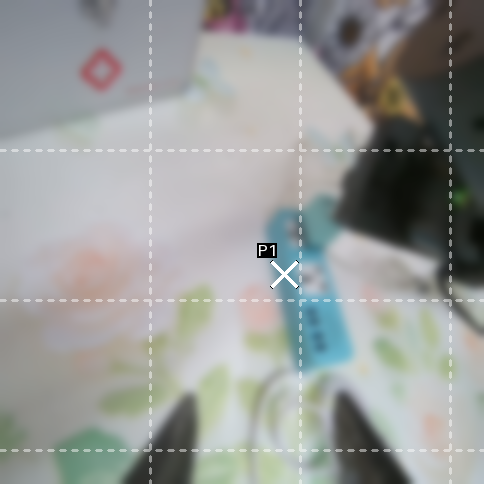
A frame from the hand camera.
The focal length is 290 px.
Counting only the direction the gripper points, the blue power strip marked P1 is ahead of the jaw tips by 0.196m.
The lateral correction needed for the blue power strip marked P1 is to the right.
